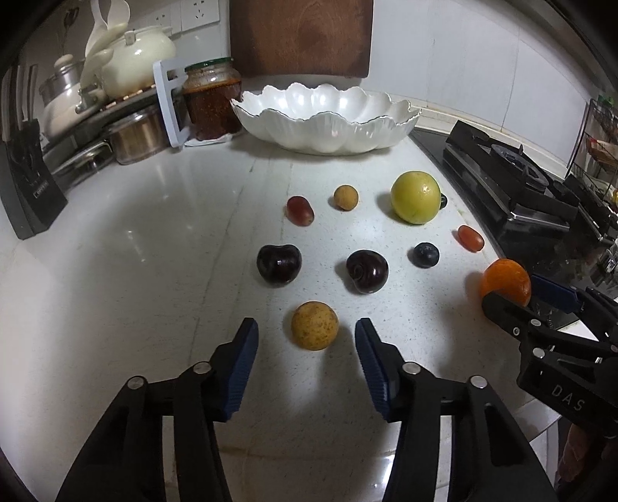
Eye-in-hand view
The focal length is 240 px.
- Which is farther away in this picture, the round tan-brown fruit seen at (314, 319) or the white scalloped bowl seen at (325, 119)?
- That's the white scalloped bowl.
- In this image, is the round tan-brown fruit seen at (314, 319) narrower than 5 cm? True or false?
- true
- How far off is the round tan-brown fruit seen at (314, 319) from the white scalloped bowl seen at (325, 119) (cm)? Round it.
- I get 19 cm.
